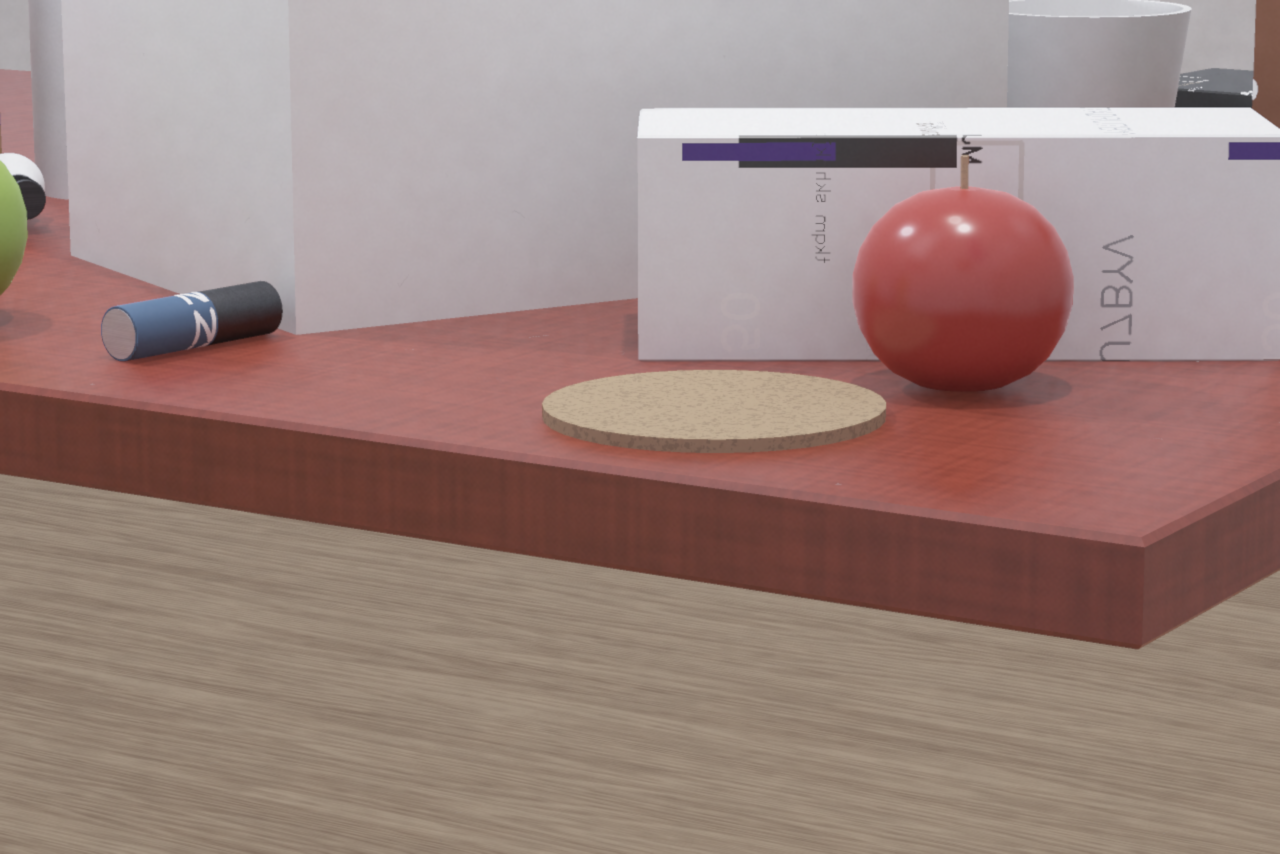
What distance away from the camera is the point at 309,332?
1.170 meters

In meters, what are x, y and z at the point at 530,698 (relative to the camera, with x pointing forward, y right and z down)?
(3.857, -0.123, 0.304)

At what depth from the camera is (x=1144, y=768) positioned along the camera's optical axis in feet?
11.811

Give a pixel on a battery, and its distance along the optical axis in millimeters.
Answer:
[191,320], 1131 millimeters

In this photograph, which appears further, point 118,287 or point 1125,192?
point 118,287

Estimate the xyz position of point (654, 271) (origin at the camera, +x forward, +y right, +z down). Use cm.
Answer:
(111.2, 0.5, -5.0)

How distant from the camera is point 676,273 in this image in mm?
1112

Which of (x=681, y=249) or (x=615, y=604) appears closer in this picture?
(x=681, y=249)

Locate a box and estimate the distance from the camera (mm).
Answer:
(823,179), 1105 mm

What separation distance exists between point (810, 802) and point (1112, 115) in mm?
2392

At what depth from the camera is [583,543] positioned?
97.7 cm

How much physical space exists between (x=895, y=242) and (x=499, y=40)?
206 mm

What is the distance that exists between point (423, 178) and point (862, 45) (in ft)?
0.612

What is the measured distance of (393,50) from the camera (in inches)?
45.98

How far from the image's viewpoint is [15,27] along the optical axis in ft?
16.073

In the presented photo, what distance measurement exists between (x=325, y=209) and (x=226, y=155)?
56 mm

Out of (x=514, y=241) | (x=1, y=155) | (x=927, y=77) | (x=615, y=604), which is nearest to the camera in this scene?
(x=514, y=241)

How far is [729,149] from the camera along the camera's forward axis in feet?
3.619

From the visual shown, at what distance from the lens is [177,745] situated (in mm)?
3689
